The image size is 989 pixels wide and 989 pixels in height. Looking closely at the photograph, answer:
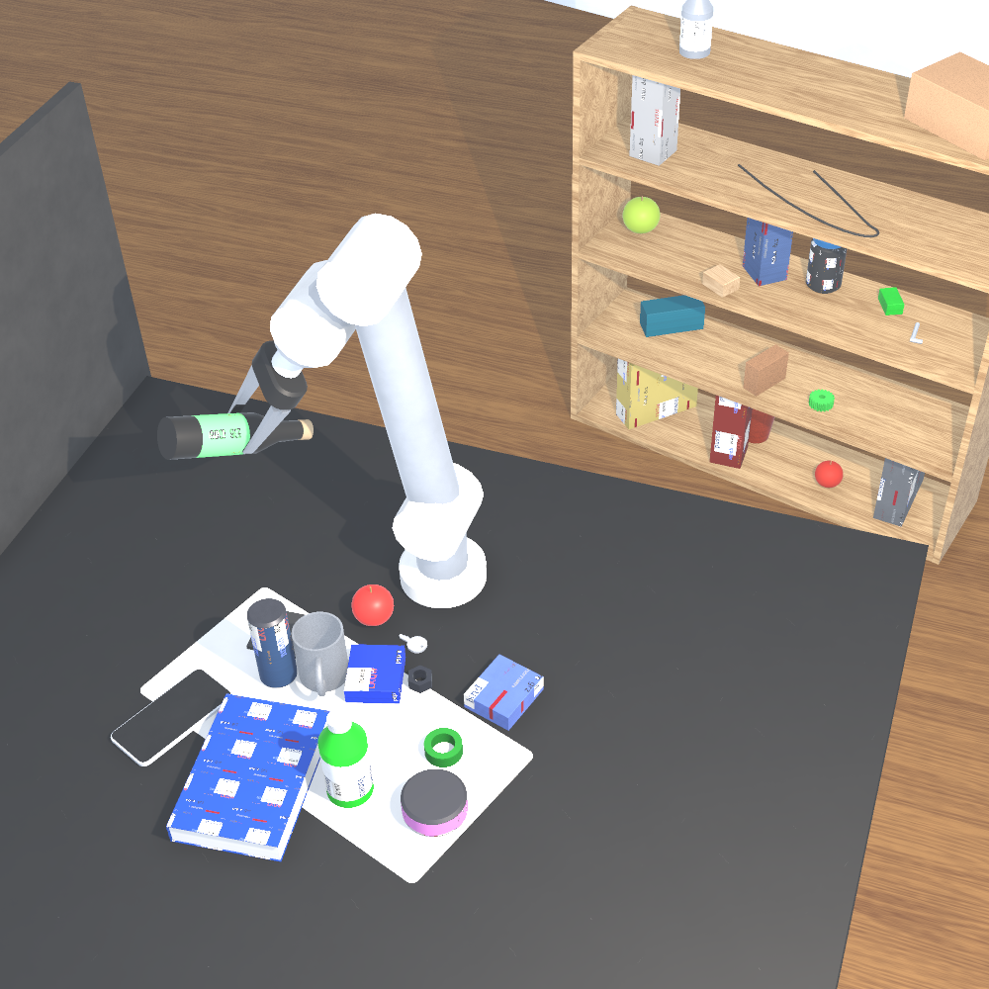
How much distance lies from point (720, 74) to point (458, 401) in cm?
107.8

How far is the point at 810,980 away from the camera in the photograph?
68.81 inches

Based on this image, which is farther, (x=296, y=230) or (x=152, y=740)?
(x=296, y=230)

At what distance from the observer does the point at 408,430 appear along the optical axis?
199.4 cm

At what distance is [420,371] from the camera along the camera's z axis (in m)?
1.956

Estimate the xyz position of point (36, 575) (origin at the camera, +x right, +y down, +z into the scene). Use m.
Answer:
(-0.690, 0.121, 2.260)

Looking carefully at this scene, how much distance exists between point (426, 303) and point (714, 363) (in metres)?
0.904

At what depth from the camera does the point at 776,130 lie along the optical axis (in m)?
4.404

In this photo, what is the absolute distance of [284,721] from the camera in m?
2.002

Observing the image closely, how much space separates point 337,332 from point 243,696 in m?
0.513

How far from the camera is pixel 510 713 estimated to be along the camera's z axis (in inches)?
79.01

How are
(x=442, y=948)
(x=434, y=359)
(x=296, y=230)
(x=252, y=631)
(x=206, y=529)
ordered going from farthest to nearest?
(x=296, y=230) > (x=434, y=359) > (x=206, y=529) > (x=252, y=631) > (x=442, y=948)

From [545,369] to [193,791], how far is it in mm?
1905

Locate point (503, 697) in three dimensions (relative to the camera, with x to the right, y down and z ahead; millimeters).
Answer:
(13, 274, 2027)

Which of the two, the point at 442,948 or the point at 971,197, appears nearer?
the point at 442,948

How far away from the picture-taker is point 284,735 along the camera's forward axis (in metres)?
1.985

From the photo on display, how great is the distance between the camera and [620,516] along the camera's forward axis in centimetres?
231.3
